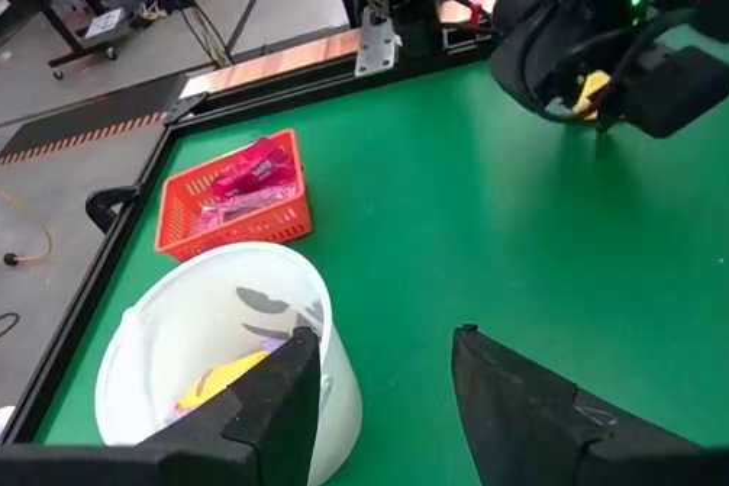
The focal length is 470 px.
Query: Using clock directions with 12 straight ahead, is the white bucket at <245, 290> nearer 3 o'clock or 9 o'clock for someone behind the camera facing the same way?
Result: 9 o'clock
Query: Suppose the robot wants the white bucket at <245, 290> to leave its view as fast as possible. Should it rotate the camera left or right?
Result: right
